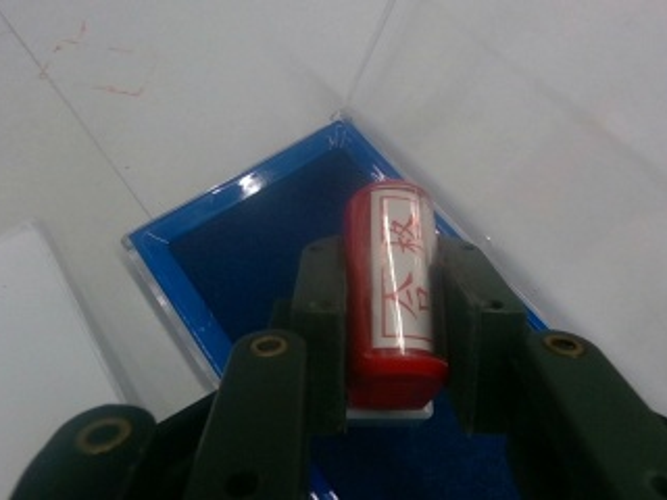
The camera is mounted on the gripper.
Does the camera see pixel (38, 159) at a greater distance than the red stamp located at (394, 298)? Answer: yes
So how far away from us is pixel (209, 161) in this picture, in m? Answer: 0.171 metres
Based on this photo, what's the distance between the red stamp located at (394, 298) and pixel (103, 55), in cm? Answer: 17.7 centimetres
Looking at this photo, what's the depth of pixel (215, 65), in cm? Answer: 19.4 centimetres
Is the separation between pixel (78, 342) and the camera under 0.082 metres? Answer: no
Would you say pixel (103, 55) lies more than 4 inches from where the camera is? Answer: yes
